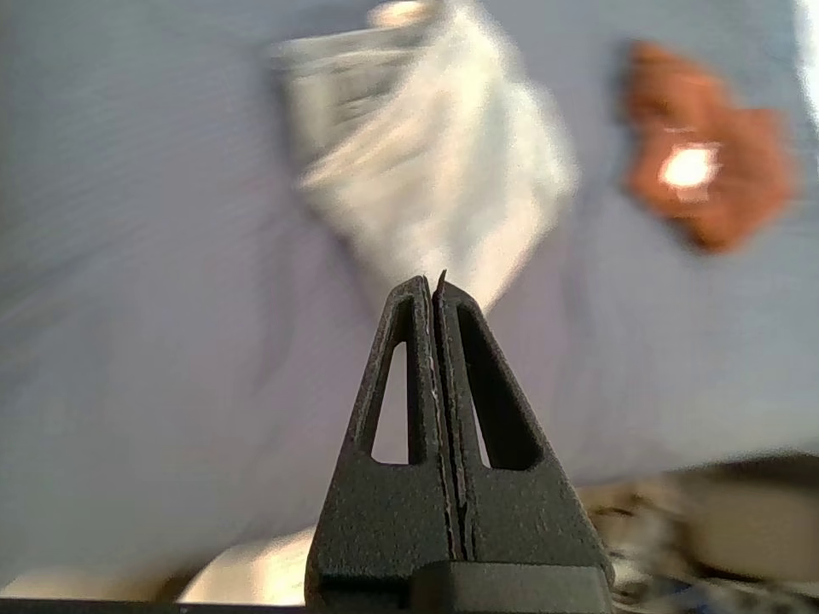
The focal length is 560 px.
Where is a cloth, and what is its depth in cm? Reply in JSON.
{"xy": [685, 118], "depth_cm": 67.5}
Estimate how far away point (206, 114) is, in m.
0.399
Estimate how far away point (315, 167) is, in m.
0.405
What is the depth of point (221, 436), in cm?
39.2
